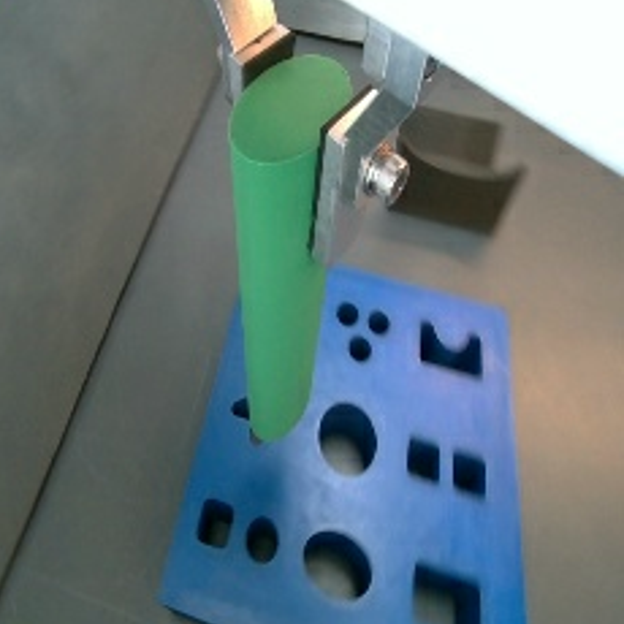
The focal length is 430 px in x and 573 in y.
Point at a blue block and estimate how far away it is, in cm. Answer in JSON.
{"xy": [419, 503], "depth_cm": 29.6}
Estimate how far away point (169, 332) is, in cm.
41.4
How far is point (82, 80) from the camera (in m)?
0.430
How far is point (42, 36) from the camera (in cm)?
40.3
